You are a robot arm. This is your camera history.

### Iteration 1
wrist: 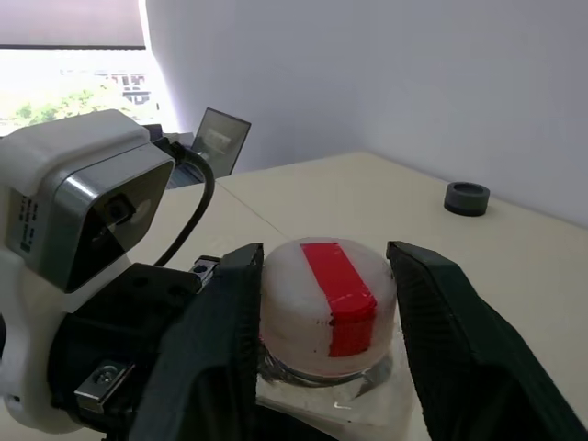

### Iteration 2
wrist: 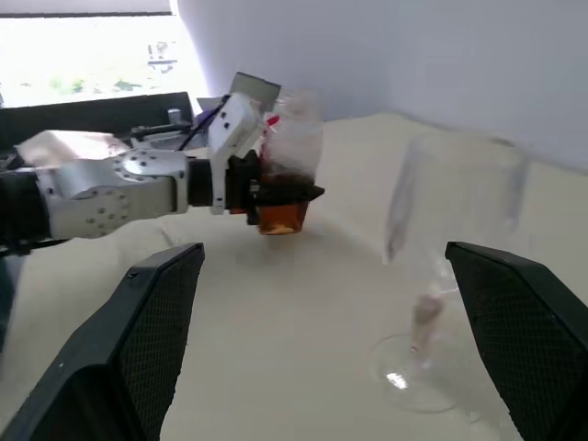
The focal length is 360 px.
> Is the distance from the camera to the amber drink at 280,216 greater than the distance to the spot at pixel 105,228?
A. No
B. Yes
B
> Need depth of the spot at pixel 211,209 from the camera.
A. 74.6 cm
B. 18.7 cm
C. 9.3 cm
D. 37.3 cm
D
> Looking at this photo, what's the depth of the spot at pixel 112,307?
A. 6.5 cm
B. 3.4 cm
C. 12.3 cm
A
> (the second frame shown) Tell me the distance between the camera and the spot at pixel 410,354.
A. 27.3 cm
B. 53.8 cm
A
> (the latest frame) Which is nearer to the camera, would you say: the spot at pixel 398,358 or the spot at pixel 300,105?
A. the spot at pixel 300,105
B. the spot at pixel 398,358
B
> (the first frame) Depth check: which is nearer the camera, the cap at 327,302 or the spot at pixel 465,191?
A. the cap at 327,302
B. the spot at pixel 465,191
A
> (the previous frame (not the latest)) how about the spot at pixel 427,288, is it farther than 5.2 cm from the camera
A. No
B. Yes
B
